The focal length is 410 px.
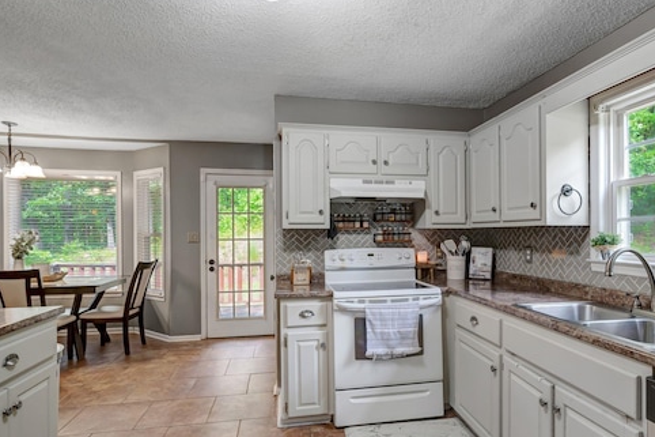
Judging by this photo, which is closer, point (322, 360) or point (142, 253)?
point (322, 360)

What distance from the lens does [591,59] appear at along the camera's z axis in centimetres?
234

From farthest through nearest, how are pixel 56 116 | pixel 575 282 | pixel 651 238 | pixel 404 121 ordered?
pixel 56 116, pixel 404 121, pixel 575 282, pixel 651 238

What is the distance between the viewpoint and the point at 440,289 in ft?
9.16

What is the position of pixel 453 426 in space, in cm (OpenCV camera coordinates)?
(84, 138, 260)

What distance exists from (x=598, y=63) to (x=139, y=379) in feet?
13.9

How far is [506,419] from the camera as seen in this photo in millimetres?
2047

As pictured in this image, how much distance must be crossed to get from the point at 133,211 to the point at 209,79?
3.07m

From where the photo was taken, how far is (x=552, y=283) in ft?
8.44

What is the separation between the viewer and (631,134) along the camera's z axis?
7.05 feet

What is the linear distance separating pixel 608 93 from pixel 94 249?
19.1 ft

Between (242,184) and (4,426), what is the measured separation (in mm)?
3692

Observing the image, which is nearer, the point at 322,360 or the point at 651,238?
the point at 651,238

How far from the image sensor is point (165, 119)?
14.0 feet

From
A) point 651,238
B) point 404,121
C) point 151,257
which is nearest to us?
point 651,238

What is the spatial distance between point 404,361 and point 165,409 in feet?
6.08

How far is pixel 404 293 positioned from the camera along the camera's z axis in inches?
107

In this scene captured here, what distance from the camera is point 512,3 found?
196 cm

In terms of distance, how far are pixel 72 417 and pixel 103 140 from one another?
3.16 metres

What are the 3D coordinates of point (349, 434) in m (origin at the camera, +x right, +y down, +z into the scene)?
(0.15, 1.40, 2.59)

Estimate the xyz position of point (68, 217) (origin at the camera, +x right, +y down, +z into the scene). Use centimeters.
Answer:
(-329, -1, 554)

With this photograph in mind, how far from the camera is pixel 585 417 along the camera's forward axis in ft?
4.83

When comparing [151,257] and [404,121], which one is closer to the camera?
[404,121]
